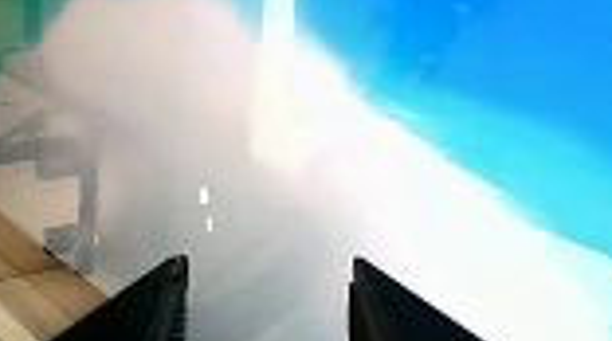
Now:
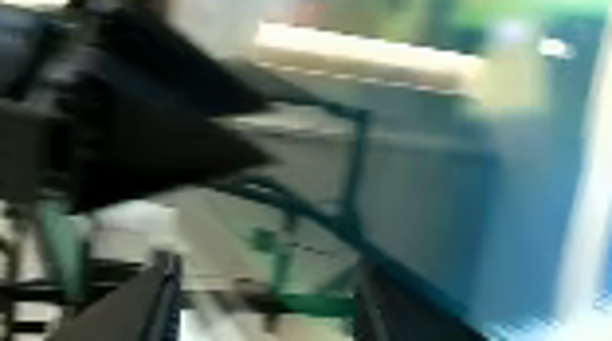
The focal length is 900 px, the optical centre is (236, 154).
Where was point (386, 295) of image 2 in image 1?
on the gripper
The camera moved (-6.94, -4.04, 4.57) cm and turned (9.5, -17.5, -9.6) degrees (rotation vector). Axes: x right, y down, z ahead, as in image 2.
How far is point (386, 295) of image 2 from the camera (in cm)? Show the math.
Same point in image 1: it moves with the camera, so can't triangulate
Depth by eye ≈ 18.0 cm
